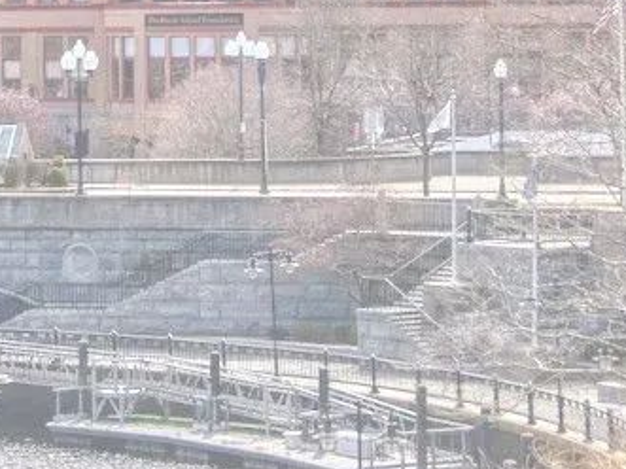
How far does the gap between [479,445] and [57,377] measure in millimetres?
13159

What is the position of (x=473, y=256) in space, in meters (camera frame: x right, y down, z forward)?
(3.67, 0.50, 73.51)

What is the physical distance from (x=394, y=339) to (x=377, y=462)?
12270 mm

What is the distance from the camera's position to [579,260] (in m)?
74.9

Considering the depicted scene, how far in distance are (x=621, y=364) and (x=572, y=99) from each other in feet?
36.4

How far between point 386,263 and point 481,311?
872 cm

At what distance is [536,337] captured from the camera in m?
64.4

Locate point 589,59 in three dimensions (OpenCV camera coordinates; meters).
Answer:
(6.80, -4.32, 79.33)

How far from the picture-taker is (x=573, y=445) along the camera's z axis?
53.8 metres

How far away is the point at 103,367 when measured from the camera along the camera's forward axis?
71.6 m

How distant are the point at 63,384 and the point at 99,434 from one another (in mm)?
3349

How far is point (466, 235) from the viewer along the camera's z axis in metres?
76.5

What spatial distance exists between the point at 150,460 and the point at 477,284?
10190 mm

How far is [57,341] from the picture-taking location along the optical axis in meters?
78.1

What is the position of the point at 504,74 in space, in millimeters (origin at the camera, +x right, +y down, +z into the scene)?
(4707, -3947, 79284)

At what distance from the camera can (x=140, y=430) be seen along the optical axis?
66.9m

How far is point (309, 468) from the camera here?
202ft

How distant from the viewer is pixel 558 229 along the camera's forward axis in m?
72.1
